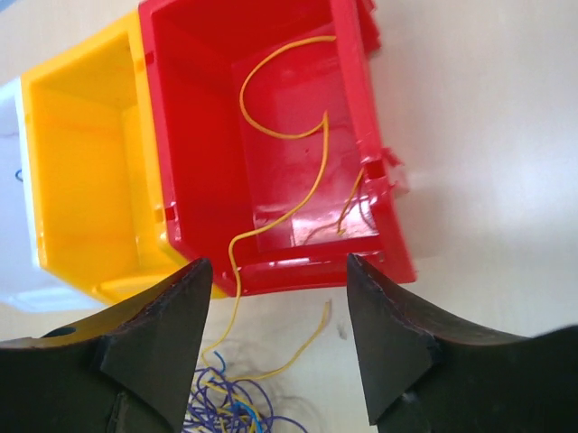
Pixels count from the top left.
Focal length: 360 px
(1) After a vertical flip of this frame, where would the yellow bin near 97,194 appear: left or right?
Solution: left
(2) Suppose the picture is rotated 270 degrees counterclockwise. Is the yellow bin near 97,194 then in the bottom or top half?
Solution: top
